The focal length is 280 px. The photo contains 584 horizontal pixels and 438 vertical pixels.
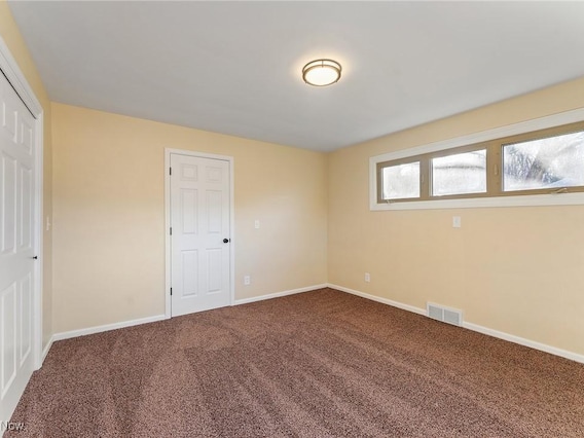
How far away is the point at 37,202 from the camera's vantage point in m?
2.27

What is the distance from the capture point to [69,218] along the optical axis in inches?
114

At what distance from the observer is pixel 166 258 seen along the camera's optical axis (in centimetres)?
346

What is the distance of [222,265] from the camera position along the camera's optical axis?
3904 millimetres

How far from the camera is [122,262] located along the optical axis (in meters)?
3.19

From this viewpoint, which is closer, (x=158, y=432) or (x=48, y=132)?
(x=158, y=432)

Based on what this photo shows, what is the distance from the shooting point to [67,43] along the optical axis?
1.92 meters

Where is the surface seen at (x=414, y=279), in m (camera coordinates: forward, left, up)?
(3.59, -1.58, -0.77)

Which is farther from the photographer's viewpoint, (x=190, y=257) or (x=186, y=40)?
(x=190, y=257)

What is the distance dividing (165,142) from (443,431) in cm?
373

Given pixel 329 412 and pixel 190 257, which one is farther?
pixel 190 257

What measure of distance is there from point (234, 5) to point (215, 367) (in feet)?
8.27

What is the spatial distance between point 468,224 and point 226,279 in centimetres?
307

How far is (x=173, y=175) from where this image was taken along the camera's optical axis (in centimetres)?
351

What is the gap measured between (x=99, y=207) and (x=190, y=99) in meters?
1.53

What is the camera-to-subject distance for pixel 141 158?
10.9 feet

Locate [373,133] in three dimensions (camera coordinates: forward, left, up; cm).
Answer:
(385, -112, 118)

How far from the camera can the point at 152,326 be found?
3192mm

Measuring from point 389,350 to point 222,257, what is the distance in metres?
2.38

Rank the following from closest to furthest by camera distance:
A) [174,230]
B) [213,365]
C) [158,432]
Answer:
[158,432], [213,365], [174,230]

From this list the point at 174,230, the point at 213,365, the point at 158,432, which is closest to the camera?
the point at 158,432

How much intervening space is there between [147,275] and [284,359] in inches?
77.1

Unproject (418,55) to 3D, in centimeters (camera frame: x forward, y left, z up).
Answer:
(202, -92, 118)
